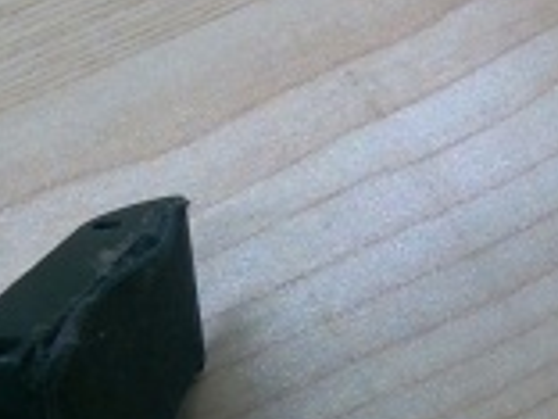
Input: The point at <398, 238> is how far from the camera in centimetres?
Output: 10.7 centimetres
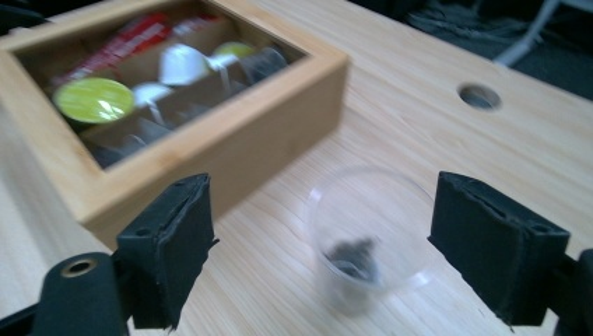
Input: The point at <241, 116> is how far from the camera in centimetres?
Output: 21.2 centimetres
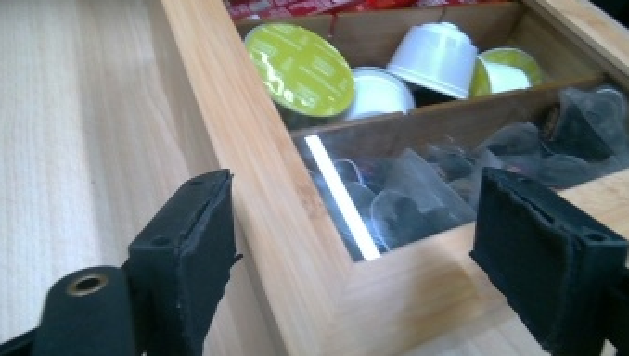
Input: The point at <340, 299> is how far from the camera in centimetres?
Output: 10.7 centimetres
